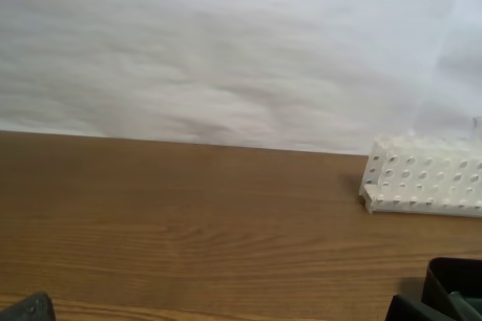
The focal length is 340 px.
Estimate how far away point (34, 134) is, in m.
0.647
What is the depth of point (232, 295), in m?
0.329
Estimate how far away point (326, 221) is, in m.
0.440
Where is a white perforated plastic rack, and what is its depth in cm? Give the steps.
Pixel: (431, 176)
Endpoints: (440, 213), (445, 140)
Size in pixels = √((445 − 440)² + (213 − 140)²) = 73 px
Real size ≈ 9.7 cm
Depth = focal length × real size / size in pixels = 340 × 9.7 / 73 = 45.2 cm
